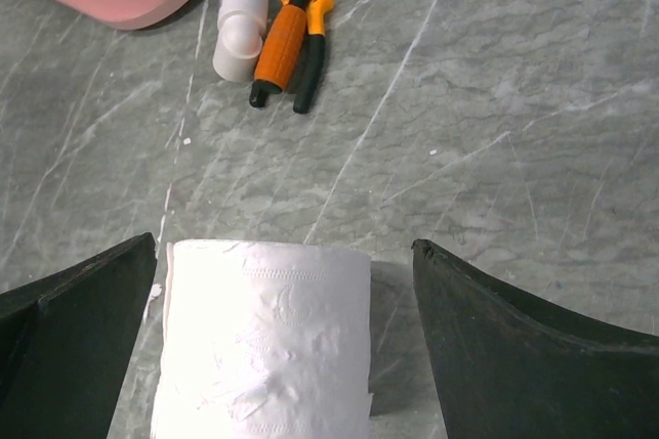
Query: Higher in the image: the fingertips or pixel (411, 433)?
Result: The fingertips.
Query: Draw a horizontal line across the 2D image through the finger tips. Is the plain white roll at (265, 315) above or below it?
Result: Below.
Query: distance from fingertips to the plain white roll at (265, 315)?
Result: Approximately 2.5 inches.
